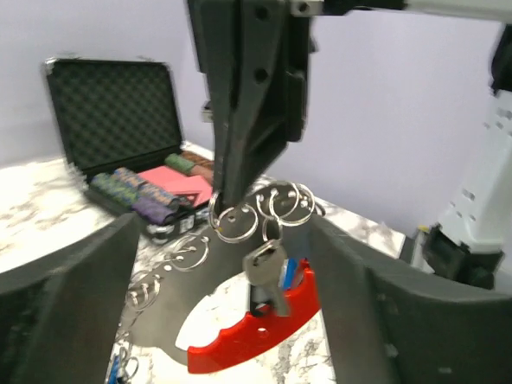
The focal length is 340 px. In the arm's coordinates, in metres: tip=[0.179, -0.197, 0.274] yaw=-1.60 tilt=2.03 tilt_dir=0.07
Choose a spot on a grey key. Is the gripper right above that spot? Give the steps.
Grey key: at (265, 263)
Spot straight below the gripper: (196, 354)
Offset right in the image ~ 0.024 m
Offset up in the image ~ 0.007 m
Image right, in the arm's axes = (cos(yaw), sin(yaw)) = (cos(-1.60), sin(-1.60)) = (-0.029, -1.000)
Image up, in the arm's axes = (-sin(yaw), cos(yaw)) = (1.000, -0.029)
Move = offset right * image right + offset up * image up = 0.024 * (-0.029, -1.000) + 0.007 * (1.000, -0.029) = (0.006, -0.024) m
Target = tip + move = (0.179, -0.197) + (0.006, -0.024) = (0.185, -0.221) m
Distance to move = sqrt(0.006**2 + (-0.024)**2) = 0.025 m
Lined up (within 0.02 m)? 0.025 >= 0.02, so no
